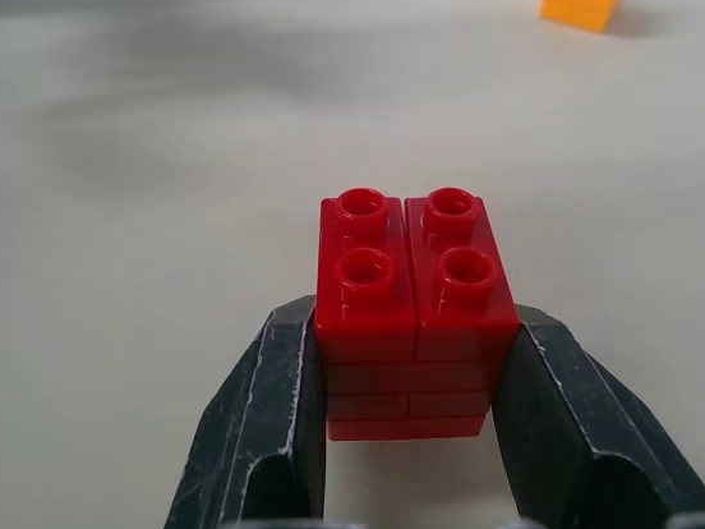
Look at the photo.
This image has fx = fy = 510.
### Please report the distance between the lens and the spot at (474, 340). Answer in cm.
Close to 7.7 cm.

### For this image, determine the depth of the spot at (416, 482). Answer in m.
Depth: 0.098 m.

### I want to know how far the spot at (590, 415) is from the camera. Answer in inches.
The depth is 2.4 in.

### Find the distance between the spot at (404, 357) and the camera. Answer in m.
Estimated at 0.079 m.

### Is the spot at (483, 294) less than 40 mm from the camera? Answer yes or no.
No

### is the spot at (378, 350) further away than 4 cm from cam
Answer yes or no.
Yes

